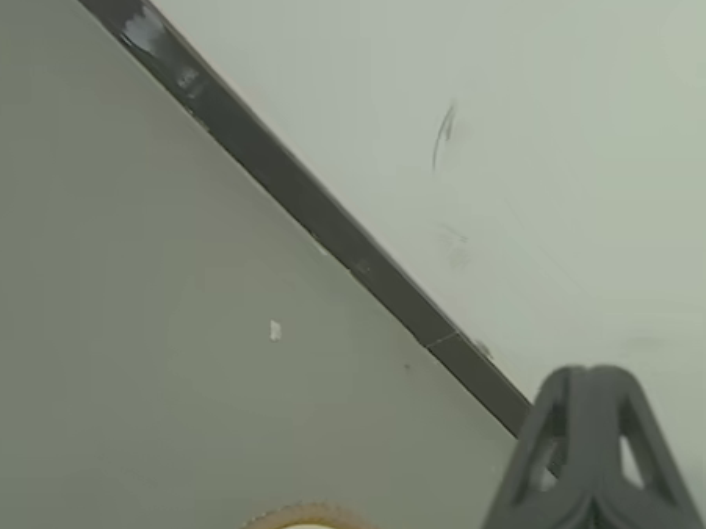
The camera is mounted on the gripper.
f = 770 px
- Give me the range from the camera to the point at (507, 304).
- approx. 69.8 centimetres
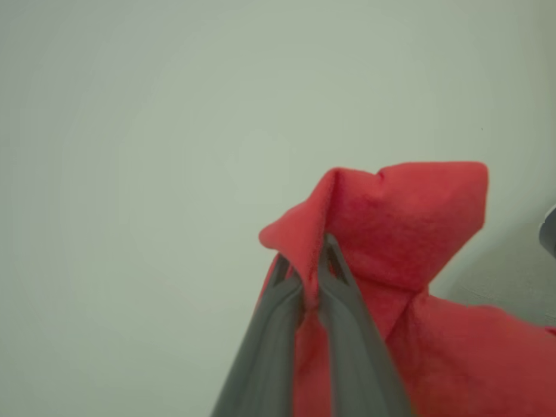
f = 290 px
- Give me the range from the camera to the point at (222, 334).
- approx. 55.0 centimetres
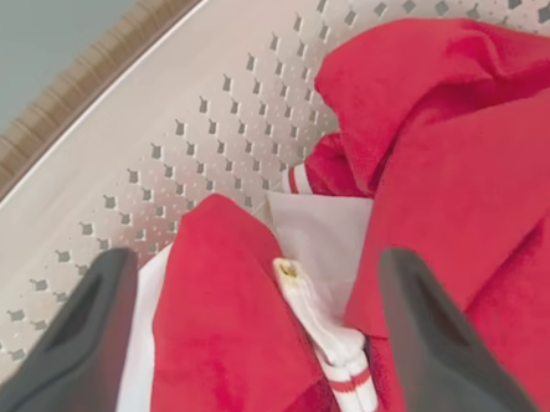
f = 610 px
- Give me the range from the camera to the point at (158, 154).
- approx. 23.8 centimetres
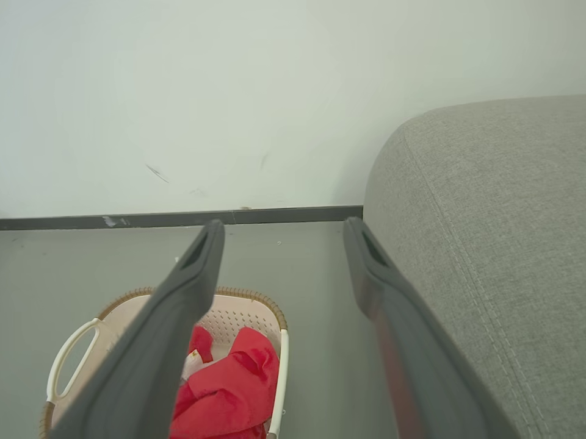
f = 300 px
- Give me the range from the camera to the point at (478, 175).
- approx. 27.9 centimetres
